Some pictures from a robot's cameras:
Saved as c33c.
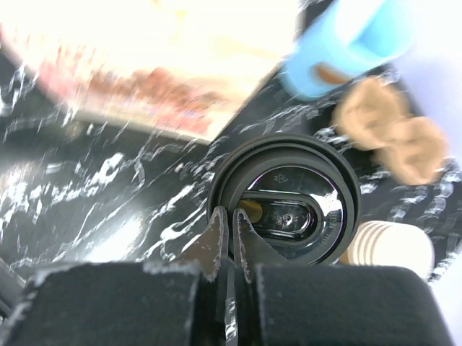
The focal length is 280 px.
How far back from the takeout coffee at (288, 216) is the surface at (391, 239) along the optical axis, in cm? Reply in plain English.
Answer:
From the viewpoint, the surface at (391, 239) is farther than the takeout coffee at (288, 216) by approximately 21.6 centimetres.
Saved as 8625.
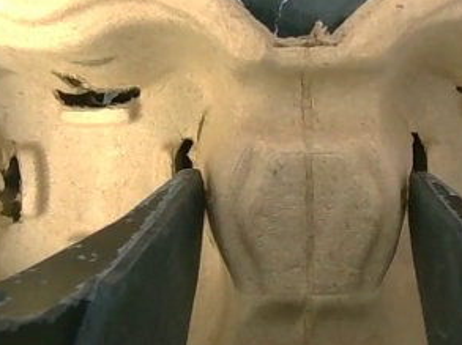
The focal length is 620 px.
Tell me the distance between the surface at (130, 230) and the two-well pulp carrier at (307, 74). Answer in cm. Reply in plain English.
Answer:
The surface at (130, 230) and the two-well pulp carrier at (307, 74) sit about 4.6 centimetres from each other.
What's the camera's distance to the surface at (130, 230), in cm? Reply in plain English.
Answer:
From the look of it, the surface at (130, 230) is 10.9 centimetres from the camera.
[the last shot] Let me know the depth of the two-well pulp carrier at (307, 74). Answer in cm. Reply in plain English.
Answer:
The estimated depth of the two-well pulp carrier at (307, 74) from the camera is 12.3 centimetres.
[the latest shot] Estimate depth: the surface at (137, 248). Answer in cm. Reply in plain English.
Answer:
The surface at (137, 248) lies at roughly 10.1 centimetres from the camera.
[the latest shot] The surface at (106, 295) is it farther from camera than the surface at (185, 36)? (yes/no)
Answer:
no
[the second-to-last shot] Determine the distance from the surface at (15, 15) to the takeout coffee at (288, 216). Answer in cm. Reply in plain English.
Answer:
As the crow flies, the surface at (15, 15) to the takeout coffee at (288, 216) is 20.6 centimetres.
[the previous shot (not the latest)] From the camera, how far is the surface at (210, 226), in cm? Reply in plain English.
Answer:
The surface at (210, 226) is at a depth of 11.4 centimetres.
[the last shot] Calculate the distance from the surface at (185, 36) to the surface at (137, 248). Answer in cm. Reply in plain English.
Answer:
The vector from the surface at (185, 36) to the surface at (137, 248) has a length of 4.9 centimetres.
